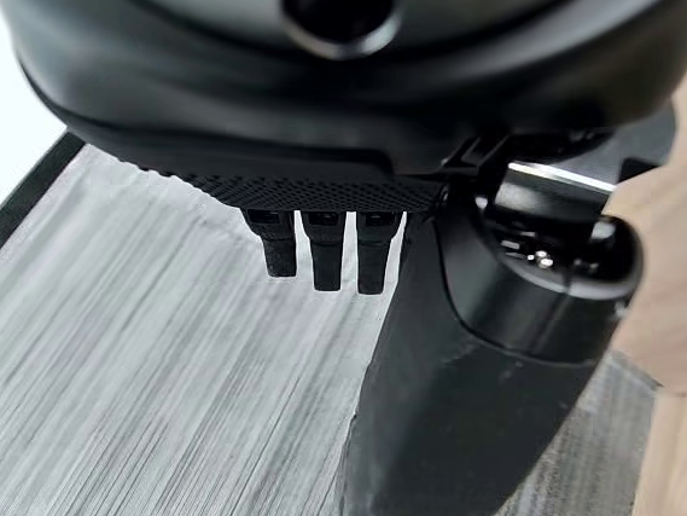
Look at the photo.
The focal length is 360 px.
delta depth the surface at <673, 247> vs the surface at <388, 170>?
Answer:
306 millimetres farther.
Is the surface at <174, 371> or is the surface at <432, 415> the farther one from the camera?
Answer:
The farther one is the surface at <174, 371>.
Estimate the camera's range to the surface at <158, 213>.
Answer:
The camera is 704 millimetres from the surface at <158, 213>.
What's the camera's distance to the surface at <223, 164>?
Answer:
About 64 millimetres from the camera.
Compute the depth of the surface at <217, 232> in camera coordinates.
Answer:
It's roughly 687 millimetres from the lens.
what is distance between the surface at <223, 164> and the surface at <217, 232>
Answer:
Somewhere around 658 millimetres.
